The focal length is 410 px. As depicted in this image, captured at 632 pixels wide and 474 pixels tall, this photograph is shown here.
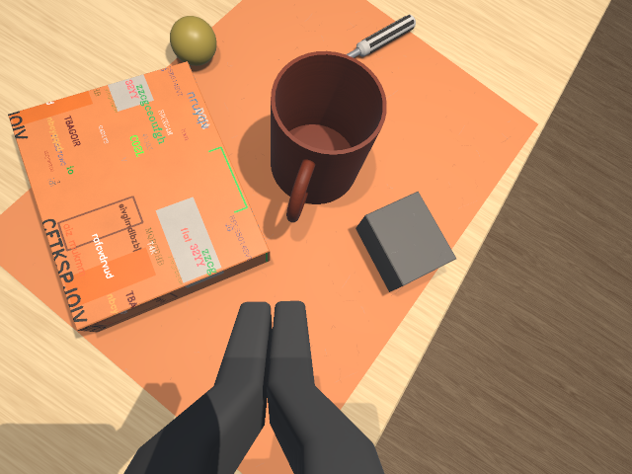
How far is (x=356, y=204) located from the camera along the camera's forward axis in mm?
384

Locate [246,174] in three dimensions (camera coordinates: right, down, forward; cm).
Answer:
(-6.5, -5.8, 38.0)

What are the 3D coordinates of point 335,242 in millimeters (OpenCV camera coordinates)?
(18, 5, 372)

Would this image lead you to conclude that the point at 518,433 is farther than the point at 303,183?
Yes

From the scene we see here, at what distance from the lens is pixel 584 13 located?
480 millimetres

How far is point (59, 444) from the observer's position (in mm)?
309

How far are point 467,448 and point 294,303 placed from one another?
1163mm

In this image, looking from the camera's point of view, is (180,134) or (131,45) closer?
(180,134)

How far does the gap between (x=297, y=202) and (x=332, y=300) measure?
0.348 ft

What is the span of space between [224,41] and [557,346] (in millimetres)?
1195

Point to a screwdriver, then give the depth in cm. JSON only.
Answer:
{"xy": [384, 37], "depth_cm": 41.9}

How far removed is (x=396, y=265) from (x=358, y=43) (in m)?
0.237

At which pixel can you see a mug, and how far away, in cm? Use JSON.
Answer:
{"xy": [323, 119], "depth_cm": 38.7}

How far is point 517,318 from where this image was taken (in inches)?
46.02

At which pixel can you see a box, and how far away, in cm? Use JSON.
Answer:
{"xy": [136, 196], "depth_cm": 32.3}

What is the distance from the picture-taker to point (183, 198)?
32.6 cm

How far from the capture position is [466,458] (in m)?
1.056

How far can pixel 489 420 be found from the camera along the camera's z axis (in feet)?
3.566

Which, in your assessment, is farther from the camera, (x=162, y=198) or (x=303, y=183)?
(x=162, y=198)

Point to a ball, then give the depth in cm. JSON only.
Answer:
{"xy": [193, 40], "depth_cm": 36.7}

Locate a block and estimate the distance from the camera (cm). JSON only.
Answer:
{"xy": [404, 241], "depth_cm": 33.6}

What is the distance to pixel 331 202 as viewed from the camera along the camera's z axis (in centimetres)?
38.1
